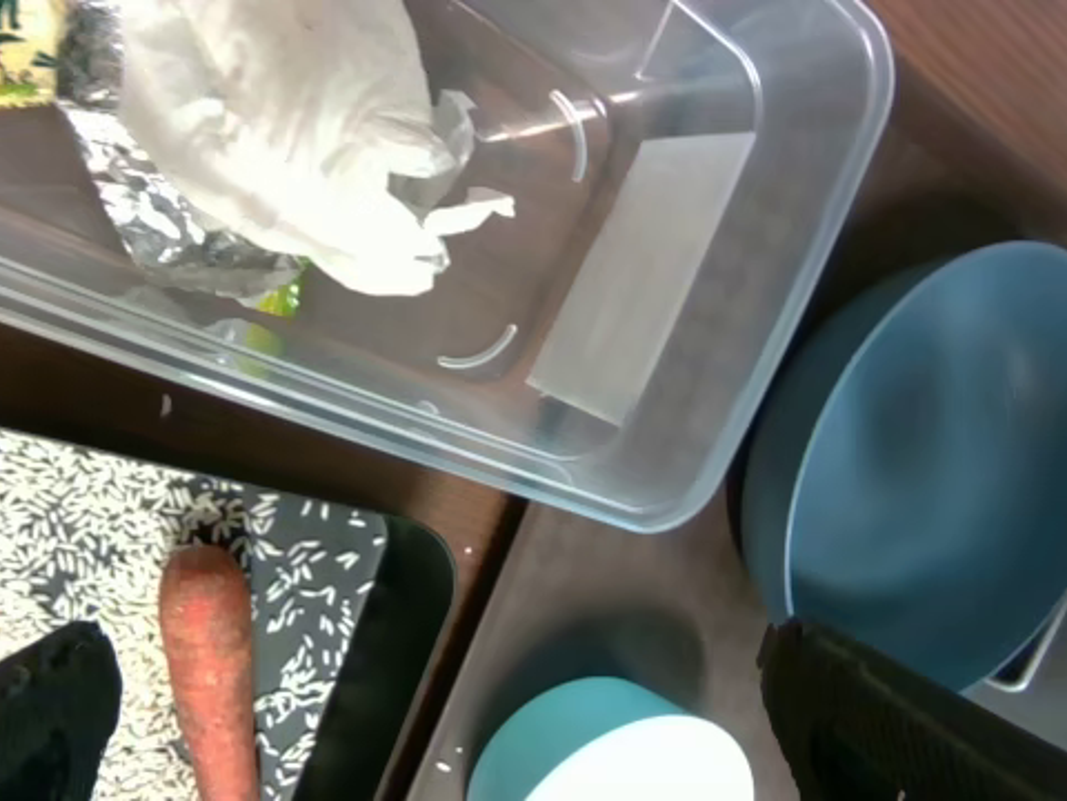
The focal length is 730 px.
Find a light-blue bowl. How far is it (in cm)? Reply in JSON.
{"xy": [941, 446], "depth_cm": 34.9}
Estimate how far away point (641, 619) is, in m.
0.310
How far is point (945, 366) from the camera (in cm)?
33.6
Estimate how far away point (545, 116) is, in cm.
24.2
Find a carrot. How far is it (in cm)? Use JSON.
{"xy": [203, 599], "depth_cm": 21.0}
